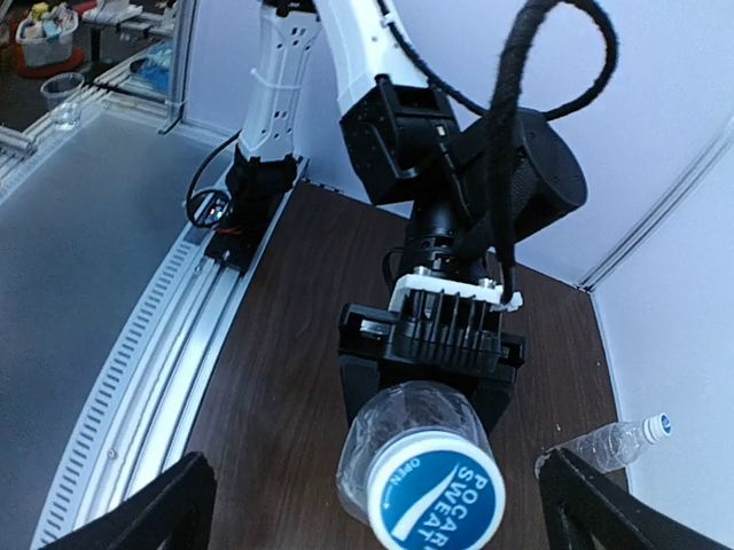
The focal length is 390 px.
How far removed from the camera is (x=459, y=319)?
167mm

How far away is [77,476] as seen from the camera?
0.947ft

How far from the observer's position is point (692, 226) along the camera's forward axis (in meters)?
0.60

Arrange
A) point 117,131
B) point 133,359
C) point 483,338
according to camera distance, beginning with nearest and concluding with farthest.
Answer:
point 483,338 < point 133,359 < point 117,131

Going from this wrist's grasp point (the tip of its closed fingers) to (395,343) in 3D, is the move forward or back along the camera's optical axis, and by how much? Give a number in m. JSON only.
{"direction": "forward", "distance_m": 0.089}

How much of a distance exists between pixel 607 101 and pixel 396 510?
0.73 m

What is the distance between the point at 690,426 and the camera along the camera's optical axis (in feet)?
1.55

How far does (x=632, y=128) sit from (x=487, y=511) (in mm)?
757

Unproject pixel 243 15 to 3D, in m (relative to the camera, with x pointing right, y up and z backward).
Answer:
(-0.217, 0.434, -0.532)

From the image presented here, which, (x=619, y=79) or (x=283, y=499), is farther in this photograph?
(x=619, y=79)

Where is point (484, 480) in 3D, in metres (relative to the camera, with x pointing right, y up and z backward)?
(0.023, -0.043, -0.071)

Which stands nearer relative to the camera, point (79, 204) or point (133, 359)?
point (133, 359)

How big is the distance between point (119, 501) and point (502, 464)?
483 mm

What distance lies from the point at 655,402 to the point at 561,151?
0.65 m

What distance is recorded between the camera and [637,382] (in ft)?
2.07

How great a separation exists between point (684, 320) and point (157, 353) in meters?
0.86

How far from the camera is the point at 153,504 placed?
63 millimetres

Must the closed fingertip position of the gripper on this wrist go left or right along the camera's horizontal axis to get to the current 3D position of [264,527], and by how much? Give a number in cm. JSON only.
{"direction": "left", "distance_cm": 11.6}

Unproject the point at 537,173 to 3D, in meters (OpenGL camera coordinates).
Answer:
(0.079, 0.048, -0.171)

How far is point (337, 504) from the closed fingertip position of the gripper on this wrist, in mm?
358

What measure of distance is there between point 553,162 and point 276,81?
331 mm

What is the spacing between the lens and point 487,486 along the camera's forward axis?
0.07m

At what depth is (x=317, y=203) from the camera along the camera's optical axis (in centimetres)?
67.8

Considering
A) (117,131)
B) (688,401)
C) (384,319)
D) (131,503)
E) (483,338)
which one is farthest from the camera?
(117,131)

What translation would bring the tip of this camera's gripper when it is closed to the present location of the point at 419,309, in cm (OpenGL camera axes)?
(1.9, 3.8, -8.0)

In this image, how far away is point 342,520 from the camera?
37.2 centimetres

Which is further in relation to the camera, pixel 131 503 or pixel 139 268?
pixel 139 268
